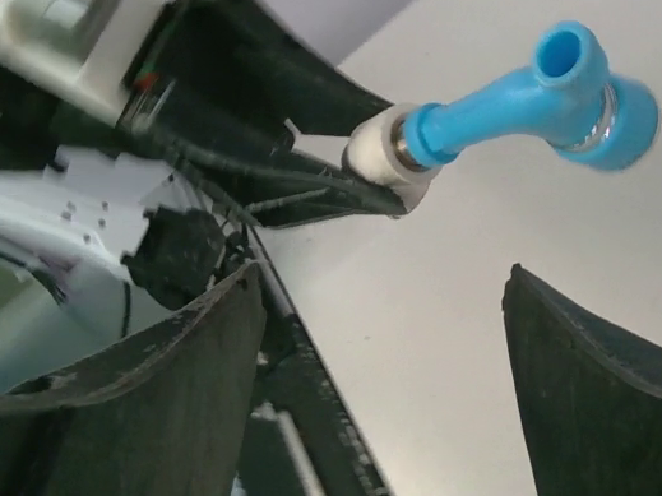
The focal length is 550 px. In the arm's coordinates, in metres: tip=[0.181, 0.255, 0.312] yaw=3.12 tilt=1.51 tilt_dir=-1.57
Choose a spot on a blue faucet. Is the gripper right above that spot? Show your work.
Blue faucet: at (563, 101)
Where the gripper would land: (589, 472)
Gap right in the image ≈ 0.055 m (as if seen from straight overhead; perspective puts the point's pixel left of the landing spot)
Gap up in the image ≈ 0.055 m
Image right, in the arm's axes = (cos(yaw), sin(yaw)) = (cos(3.12), sin(3.12)) = (-1.000, 0.022)
Image up, in the arm's axes = (-sin(yaw), cos(yaw)) = (-0.022, -1.000)
Move = gap right × image right + gap up × image up = 0.055 × (-1.000, 0.022) + 0.055 × (-0.022, -1.000) = (-0.056, -0.054) m
Goal = tip + move = (0.181, 0.255) + (-0.056, -0.054) = (0.125, 0.201) m
Distance to move = √((-0.056)² + (-0.054)²) = 0.078 m
Lined up (within 0.02 m)? 0.078 ≥ 0.02, so no
